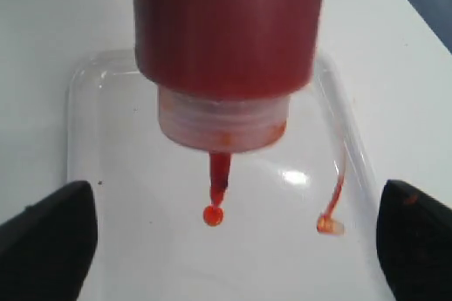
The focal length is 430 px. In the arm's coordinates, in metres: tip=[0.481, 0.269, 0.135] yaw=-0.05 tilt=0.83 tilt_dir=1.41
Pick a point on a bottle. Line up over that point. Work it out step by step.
Bottle: pixel (230, 0)
Going straight down, the gripper lands at: (195, 284)
Gap right in the image ≈ -0.007 m (as if seen from straight overhead; perspective puts the point's pixel right of the landing spot)
Gap up in the image ≈ 0.056 m
Image right, in the arm's axes = (cos(yaw), sin(yaw)) = (cos(-0.05), sin(-0.05)) = (0.999, -0.050)
Image up, in the arm's axes = (-sin(yaw), cos(yaw)) = (0.050, 0.999)
Move = gap right × image right + gap up × image up = -0.007 × (0.999, -0.050) + 0.056 × (0.050, 0.999) = (-0.004, 0.056) m
Goal = tip + move = (0.481, 0.269) + (-0.004, 0.056) = (0.477, 0.325) m
Length of the move = √((-0.004)² + 0.056²) = 0.056 m
Lined up before the move (within 0.02 m)? 0.056 ≥ 0.02, so no
